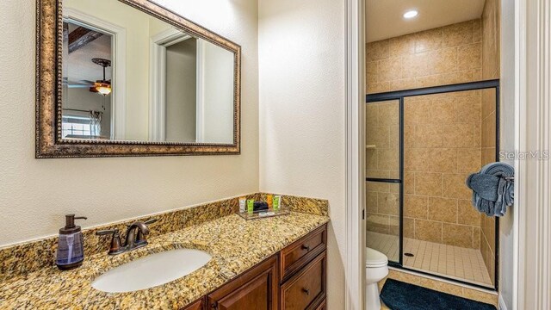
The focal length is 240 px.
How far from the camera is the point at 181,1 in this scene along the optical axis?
4.26 ft

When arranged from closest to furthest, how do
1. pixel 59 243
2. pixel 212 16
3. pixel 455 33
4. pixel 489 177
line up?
pixel 59 243
pixel 489 177
pixel 212 16
pixel 455 33

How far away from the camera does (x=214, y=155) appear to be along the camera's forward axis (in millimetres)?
1496

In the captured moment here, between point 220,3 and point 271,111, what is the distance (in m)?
0.75

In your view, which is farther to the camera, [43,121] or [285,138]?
[285,138]

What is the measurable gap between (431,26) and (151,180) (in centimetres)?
340

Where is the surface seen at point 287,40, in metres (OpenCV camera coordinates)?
(0.08, -0.80, 1.68)

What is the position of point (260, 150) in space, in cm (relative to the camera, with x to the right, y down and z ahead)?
(-11, -4, 183)

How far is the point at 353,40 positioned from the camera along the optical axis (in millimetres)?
1451

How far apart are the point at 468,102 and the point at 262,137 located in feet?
8.43

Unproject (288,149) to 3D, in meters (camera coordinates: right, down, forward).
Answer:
(0.09, -0.04, 1.69)

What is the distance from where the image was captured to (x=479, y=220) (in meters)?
2.79

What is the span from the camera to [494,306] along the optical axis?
6.61ft

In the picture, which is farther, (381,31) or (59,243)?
(381,31)

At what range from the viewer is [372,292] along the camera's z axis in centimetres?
194

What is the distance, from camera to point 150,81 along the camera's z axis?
116cm

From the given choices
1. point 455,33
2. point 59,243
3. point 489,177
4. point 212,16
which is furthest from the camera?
point 455,33

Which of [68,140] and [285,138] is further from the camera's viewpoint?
[285,138]

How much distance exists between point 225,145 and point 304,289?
95 cm

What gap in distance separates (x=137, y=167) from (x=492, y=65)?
9.84ft

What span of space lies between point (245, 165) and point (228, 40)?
839 millimetres

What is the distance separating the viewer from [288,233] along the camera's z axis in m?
1.21

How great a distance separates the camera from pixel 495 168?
1182mm
